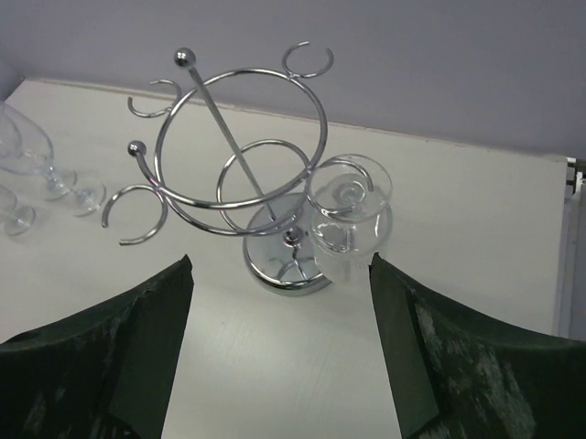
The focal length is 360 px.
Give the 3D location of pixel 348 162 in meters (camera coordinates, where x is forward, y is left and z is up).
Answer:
(0.258, -0.038, 0.042)

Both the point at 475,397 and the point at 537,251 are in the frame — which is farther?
the point at 537,251

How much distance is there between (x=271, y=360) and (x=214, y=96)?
18.87 inches

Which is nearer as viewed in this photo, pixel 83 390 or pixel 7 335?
pixel 83 390

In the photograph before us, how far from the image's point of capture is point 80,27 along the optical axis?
0.643 meters

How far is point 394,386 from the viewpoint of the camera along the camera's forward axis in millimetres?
117

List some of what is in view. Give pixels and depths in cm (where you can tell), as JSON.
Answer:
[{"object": "hanging glass", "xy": [347, 215]}, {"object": "rack", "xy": [238, 155], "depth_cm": 31.1}]

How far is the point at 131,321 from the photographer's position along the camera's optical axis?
9.4 cm

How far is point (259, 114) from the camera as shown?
0.631 meters

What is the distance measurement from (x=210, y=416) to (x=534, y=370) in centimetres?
43.3

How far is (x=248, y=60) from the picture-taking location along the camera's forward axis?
0.552 metres

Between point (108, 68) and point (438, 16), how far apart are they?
63.2 cm

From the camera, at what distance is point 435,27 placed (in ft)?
1.306

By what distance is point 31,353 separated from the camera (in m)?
0.060

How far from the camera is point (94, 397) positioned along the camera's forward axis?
77mm

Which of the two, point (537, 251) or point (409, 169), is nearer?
point (537, 251)

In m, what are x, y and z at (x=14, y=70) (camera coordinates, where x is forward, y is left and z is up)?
(0.874, 0.692, 0.371)

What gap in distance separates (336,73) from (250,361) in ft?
1.316
